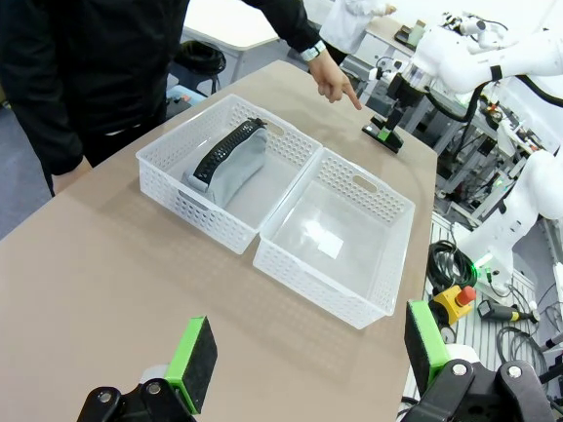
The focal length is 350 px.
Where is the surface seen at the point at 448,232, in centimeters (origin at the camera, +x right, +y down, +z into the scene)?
(51.1, 6.4, 100.1)

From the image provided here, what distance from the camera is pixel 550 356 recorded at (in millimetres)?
787

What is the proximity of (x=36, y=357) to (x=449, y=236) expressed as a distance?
1.042 metres

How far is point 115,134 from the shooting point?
2.232ft

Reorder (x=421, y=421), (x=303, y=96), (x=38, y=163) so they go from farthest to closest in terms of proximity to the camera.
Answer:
(x=38, y=163) > (x=303, y=96) > (x=421, y=421)

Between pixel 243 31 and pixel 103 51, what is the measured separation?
0.859 metres

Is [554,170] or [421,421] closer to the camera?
[421,421]

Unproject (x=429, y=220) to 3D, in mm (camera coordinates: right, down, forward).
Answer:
(347, 22, 779)

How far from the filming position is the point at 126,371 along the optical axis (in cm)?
34.9

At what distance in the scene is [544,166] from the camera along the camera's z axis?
693mm

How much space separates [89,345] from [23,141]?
70.81 inches

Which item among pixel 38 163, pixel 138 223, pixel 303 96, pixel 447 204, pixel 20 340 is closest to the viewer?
pixel 20 340

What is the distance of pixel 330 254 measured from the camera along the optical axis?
587 millimetres

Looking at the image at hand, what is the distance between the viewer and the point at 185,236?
1.669 ft

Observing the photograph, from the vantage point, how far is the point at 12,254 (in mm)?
374

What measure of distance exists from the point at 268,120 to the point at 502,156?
2414 mm

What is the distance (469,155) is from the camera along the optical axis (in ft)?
7.584

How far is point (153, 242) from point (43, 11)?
37.4cm

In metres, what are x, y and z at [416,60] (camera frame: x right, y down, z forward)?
(0.339, -0.378, 0.793)

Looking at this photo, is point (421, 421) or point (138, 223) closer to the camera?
point (421, 421)

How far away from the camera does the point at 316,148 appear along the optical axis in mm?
676

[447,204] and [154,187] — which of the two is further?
[447,204]

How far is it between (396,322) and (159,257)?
386 millimetres
